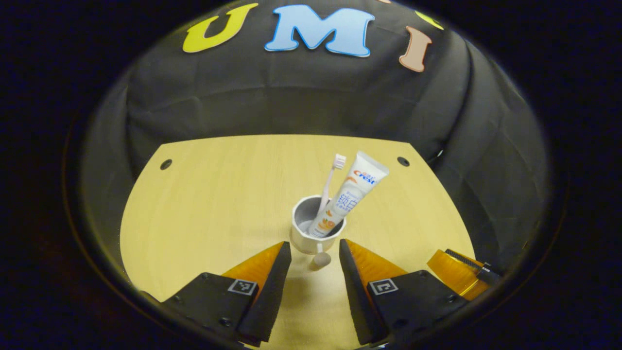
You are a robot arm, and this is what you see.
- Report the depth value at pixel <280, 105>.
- Approximately 515 millimetres
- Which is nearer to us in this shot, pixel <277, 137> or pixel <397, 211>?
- Pixel <397, 211>
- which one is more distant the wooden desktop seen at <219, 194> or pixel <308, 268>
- The wooden desktop seen at <219, 194>
